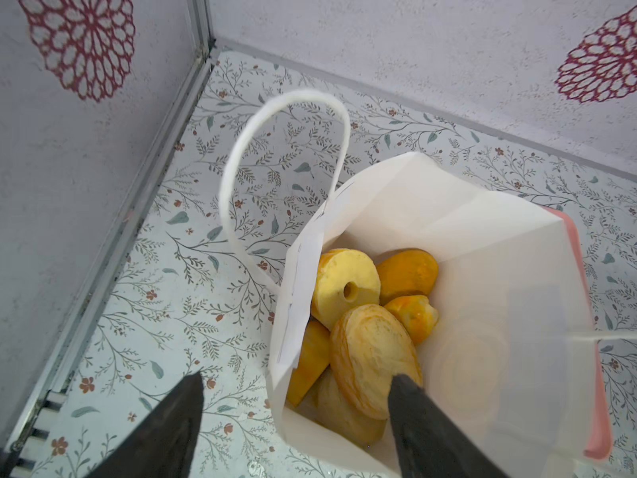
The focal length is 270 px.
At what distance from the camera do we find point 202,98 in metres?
0.478

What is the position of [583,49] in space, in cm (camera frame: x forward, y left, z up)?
(48.9, -43.9, 29.5)

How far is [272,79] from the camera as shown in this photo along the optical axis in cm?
52.6

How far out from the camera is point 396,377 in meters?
0.096

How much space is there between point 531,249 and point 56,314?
564mm

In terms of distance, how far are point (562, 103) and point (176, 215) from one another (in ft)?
2.487

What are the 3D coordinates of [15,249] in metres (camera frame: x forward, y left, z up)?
(0.272, 0.341, -0.011)

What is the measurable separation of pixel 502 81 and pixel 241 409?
707 mm

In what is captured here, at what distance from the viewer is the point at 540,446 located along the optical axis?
0.583ft

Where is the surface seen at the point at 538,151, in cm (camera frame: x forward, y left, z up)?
(61.8, -46.6, 17.6)

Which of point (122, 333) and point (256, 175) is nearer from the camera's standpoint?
point (122, 333)

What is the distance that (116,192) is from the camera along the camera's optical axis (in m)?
0.418

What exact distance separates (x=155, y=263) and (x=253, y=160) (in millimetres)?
223

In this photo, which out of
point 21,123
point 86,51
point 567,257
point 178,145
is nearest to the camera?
point 567,257

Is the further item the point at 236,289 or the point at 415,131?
the point at 415,131

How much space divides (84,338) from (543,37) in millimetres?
827

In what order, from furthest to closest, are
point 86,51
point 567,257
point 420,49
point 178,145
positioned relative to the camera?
point 420,49
point 178,145
point 86,51
point 567,257

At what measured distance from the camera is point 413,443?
8.2 centimetres

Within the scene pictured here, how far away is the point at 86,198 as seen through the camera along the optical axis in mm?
357

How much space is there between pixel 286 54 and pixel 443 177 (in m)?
0.503

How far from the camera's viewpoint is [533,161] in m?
0.605

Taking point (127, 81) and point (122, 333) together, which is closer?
point (122, 333)

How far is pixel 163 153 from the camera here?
1.468ft
